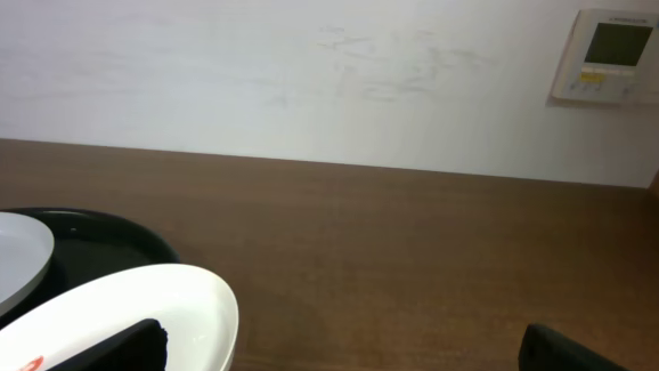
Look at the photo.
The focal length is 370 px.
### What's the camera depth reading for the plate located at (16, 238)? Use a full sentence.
The image puts the plate located at (16, 238) at a depth of 37.9 cm.

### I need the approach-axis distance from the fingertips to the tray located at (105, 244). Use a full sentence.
Only counting the approach direction, the tray located at (105, 244) is forward of the fingertip plane by 26.1 cm.

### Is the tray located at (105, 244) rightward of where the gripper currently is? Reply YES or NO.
NO.

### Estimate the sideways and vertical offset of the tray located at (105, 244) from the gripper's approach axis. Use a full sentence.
Aligning the claw with the tray located at (105, 244) in the gripper's frame takes 25.0 cm to the left and 12.9 cm down.

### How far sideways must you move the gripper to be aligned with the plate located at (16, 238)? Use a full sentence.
The TCP must translate sideways to align with the plate located at (16, 238), by 33.8 cm to the left.

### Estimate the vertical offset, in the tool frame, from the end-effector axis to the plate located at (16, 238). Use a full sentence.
In the gripper's frame, the vertical correction needed to align with the plate located at (16, 238) is 11.8 cm down.

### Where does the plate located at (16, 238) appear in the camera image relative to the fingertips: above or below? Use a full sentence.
In the camera image, the plate located at (16, 238) is above the fingertips.

